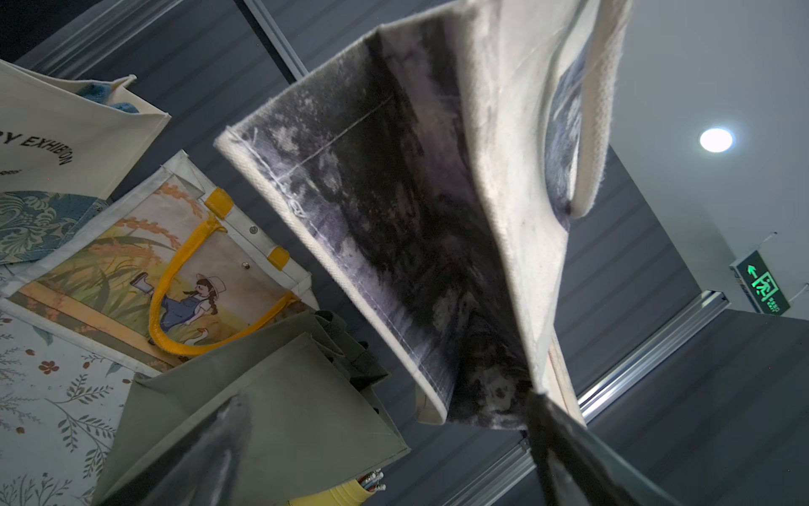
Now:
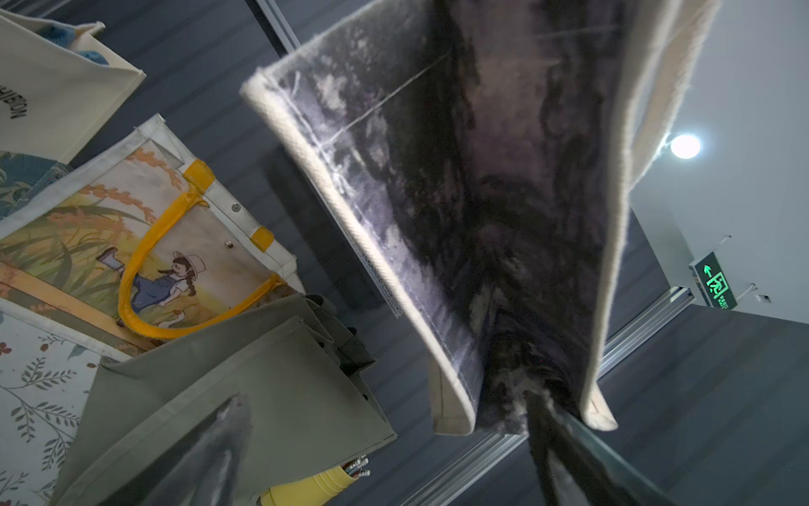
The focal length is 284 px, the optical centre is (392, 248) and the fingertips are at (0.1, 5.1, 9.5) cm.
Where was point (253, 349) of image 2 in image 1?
[267, 364]
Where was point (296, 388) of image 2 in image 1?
[307, 401]
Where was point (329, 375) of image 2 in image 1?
[339, 389]
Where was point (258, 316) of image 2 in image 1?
[270, 333]
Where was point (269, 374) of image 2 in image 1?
[282, 388]
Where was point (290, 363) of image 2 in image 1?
[301, 377]
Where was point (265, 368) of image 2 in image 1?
[277, 382]
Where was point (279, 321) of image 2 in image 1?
[290, 338]
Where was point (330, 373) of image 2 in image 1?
[340, 387]
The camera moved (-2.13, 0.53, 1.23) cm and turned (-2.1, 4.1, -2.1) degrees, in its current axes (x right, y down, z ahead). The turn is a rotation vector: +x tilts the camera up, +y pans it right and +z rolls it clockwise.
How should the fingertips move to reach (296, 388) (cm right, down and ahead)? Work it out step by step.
Match in image 1: (307, 401)
Lens distortion: small
With the camera's turn undone = (307, 401) rotated by (2.1, -4.1, 2.1) degrees = (281, 388)
Shift in x = 281 - 296 = -15 px
Pixels from centre = 281 - 392 = -111 px
Depth = (focal length * move right - pixels from centre * move ahead) / shift = (284 * (-2.13) - (-111) * 1.23) / (-15) = (-604.92 - (-136.53)) / (-15) = -468.39 / (-15) = 31.2 cm
Right of the camera ~ -10.6 cm
Down from the camera ~ 14.4 cm
From the fingertips = (right, down, depth) - fingertips = (-10.6, 14.4, 31.2) - (0.1, 5.1, 9.5) = (-10.7, 9.3, 21.7) cm
Between the fingers? no
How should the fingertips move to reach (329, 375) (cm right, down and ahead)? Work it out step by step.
Match in image 1: (339, 389)
Lens distortion: small
With the camera's turn undone = (339, 389) rotated by (2.1, -4.1, 2.1) degrees = (314, 376)
Shift in x = 314 - 329 = -15 px
Pixels from centre = 314 - 392 = -78 px
Depth = (focal length * move right - pixels from centre * move ahead) / shift = (284 * (-2.13) - (-78) * 1.23) / (-15) = (-604.92 - (-95.94)) / (-15) = -508.98 / (-15) = 33.9 cm
Right of the camera ~ -7.5 cm
Down from the camera ~ 14.2 cm
From the fingertips = (right, down, depth) - fingertips = (-7.5, 14.2, 33.9) - (0.1, 5.1, 9.5) = (-7.6, 9.1, 24.4) cm
Between the fingers? no
